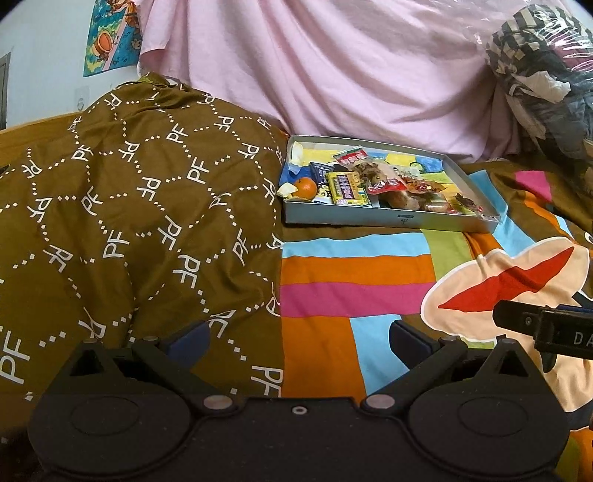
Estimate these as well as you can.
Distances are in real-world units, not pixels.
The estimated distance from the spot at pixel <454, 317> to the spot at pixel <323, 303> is 6 inches.
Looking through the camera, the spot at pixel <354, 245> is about 14 inches away.
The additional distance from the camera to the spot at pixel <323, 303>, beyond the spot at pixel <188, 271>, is 2 inches.
